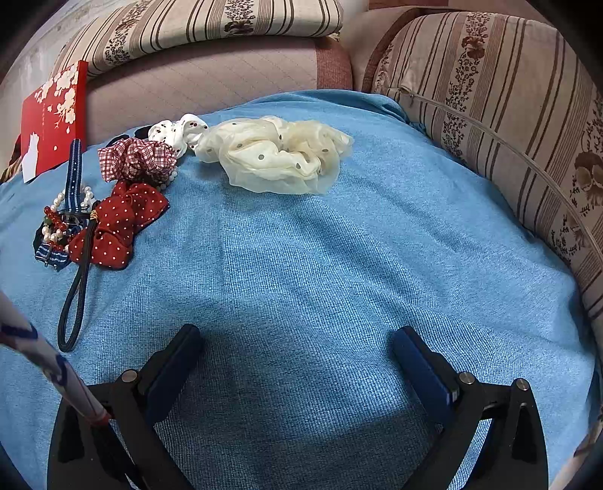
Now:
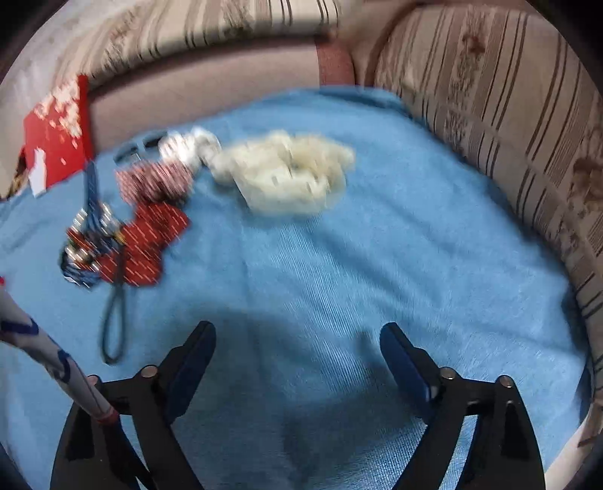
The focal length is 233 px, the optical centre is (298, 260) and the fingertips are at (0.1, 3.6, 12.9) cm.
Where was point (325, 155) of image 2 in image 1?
[319, 134]
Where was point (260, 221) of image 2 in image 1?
[244, 204]
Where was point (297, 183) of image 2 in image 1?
[285, 161]
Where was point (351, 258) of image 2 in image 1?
[344, 245]
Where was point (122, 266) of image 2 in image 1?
[92, 246]
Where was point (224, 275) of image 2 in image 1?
[198, 259]
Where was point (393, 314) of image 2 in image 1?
[393, 309]
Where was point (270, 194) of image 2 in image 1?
[255, 172]
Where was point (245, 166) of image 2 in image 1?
[230, 141]
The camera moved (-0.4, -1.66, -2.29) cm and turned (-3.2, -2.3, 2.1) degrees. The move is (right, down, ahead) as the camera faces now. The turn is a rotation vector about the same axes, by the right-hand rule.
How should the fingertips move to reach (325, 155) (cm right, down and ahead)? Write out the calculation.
In image 1: (319, 134)
Lens distortion: too large to triangulate
Depth by eye ≈ 17.1 cm
Right of the camera ≈ 2.2 cm
Down from the camera ≈ -8.4 cm
Offset = (right, down, depth) − fingertips = (2.2, -8.4, 17.1) − (0.1, 3.6, 12.9) = (2.1, -12.0, 4.2) cm
Between the fingers? no
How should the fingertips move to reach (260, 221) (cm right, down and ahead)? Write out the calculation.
In image 1: (244, 204)
Lens distortion: small
Corrected for the turn = (244, 204) rotated by (3.2, 2.3, -2.1) degrees = (251, 192)
Shift in y = 192 − 221 = -29 px
Pixels from centre = 192 − 260 = -68 px
Depth = (focal length × move down − pixels from centre × move ahead) ÷ shift = (233 × (-1.66) − (-68) × (-2.29)) ÷ (-29) = (-386.78 − 155.72) ÷ (-29) = -542.5 ÷ (-29) = 18.7 cm
Right of the camera ≈ -3.1 cm
Down from the camera ≈ -3.3 cm
Offset = (right, down, depth) − fingertips = (-3.1, -3.3, 18.7) − (0.1, 3.6, 12.9) = (-3.2, -6.9, 5.8) cm
Between the fingers? no
